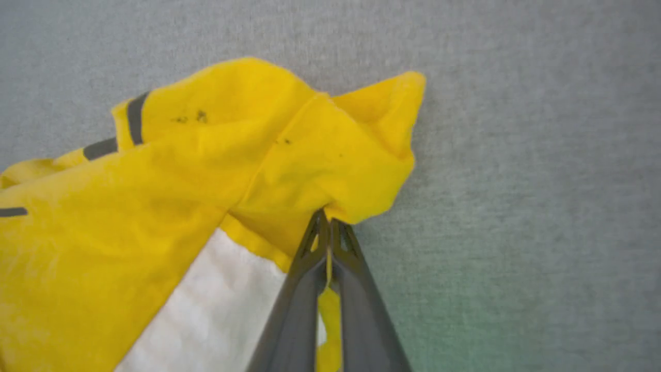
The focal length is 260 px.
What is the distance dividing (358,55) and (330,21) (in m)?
0.024

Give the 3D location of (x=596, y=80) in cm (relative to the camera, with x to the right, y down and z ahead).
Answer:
(10.1, -3.9, 9.1)

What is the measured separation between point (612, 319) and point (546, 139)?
0.066 m

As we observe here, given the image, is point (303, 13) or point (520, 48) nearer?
point (520, 48)

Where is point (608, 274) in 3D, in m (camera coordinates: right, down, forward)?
(0.096, 0.031, 0.083)

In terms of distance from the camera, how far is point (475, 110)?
98 mm

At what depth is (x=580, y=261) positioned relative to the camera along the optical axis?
0.085 meters

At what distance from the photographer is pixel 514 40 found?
10.0 centimetres

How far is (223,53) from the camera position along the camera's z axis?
12.7 cm

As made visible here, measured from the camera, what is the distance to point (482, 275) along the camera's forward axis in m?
0.090

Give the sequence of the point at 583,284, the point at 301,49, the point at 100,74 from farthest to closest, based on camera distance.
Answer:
1. the point at 100,74
2. the point at 301,49
3. the point at 583,284

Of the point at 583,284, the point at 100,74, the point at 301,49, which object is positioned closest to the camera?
the point at 583,284

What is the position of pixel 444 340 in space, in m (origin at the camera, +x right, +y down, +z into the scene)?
(0.042, 0.056, 0.091)

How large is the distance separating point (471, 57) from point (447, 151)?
4.1 centimetres

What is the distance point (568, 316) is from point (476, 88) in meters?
0.088

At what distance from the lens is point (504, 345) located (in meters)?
0.087

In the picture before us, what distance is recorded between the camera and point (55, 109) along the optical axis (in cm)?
14.8

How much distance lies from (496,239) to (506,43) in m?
0.078

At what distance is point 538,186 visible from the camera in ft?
0.295

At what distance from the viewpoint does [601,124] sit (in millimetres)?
89

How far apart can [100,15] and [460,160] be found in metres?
0.233

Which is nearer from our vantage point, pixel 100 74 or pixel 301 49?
pixel 301 49

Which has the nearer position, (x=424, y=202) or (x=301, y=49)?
(x=424, y=202)
